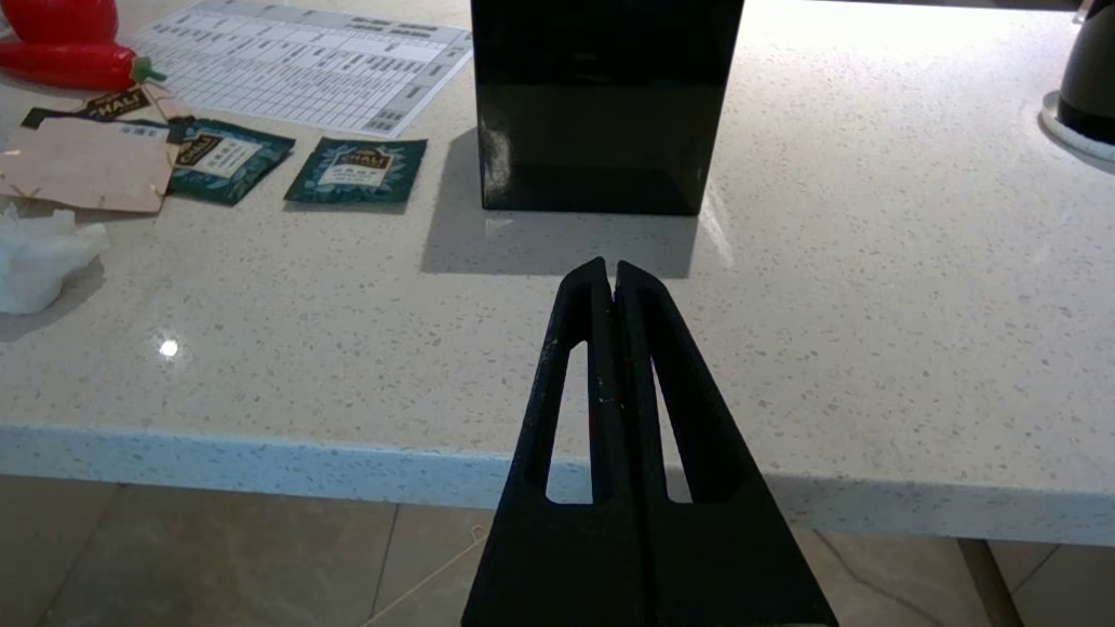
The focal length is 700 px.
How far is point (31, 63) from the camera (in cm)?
53.6
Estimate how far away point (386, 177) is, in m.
0.451
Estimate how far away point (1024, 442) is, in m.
0.311
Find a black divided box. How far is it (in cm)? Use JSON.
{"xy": [605, 9], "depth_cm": 34.8}
